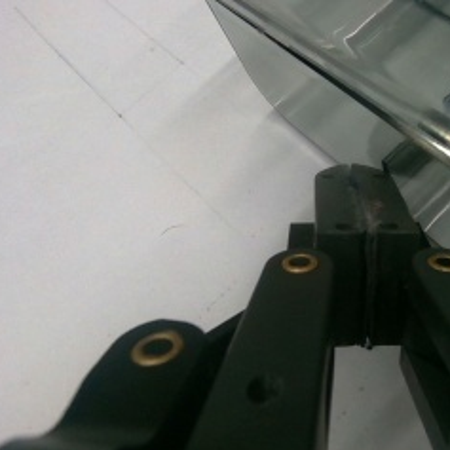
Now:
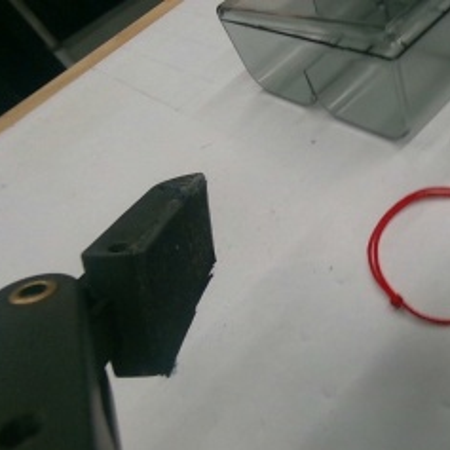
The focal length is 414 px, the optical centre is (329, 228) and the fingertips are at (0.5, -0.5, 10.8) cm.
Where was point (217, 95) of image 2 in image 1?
[193, 101]
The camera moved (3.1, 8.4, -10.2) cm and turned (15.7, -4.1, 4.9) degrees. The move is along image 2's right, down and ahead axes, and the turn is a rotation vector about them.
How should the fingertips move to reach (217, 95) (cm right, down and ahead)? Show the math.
Same point in image 1: (193, 101)
Lens distortion: small
Without the rotation = (193, 101) rotated by (-15.7, 4.1, -4.9) degrees = (225, 229)
Parallax in y = 229 - 95 = 134 px
Pixels from centre = 229 - 228 = 1 px
Depth = (focal length * move down - pixels from centre * move ahead) / parallax = (414 * 8.4 - 1 * (-10.2)) / 134 = (3477.6 - (-10.2)) / 134 = 3487.8 / 134 = 26.0 cm
Right of the camera = (x - centre x) * depth / focal length = (217 - 329) * 26.0 / 414 = -7.0 cm
Down from the camera = (y - centre y) * depth / focal length = (95 - 228) * 26.0 / 414 = -8.4 cm
From the fingertips = (right, down, depth) - fingertips = (-7.0, -8.4, 26.0) - (0.5, -0.5, 10.8) = (-7.5, -7.9, 15.2) cm
If I closed now, would that point be between the fingertips? no
